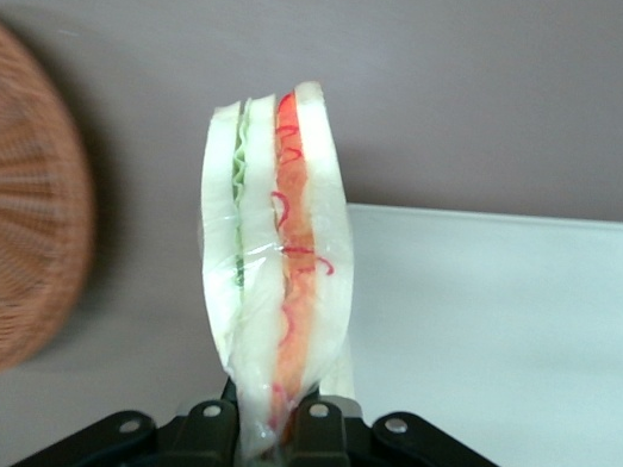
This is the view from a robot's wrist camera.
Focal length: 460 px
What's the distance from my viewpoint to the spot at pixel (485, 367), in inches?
Approximately 15 in

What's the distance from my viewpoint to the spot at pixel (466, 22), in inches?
Approximately 12 in

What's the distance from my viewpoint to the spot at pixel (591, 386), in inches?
Approximately 14 in

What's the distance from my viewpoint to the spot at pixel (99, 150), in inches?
Approximately 14 in

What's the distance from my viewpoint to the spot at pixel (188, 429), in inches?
Approximately 4 in

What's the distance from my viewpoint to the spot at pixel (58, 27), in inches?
Approximately 13 in

